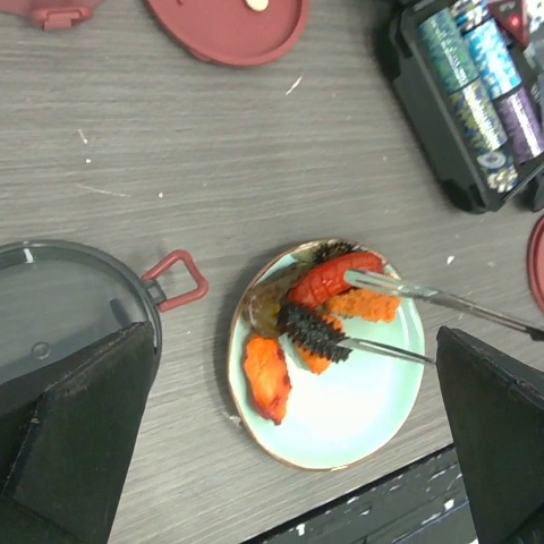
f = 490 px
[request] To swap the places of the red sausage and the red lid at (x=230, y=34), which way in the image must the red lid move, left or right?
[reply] right
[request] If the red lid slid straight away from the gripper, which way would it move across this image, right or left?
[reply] left
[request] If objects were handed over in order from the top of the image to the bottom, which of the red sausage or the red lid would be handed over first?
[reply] the red lid
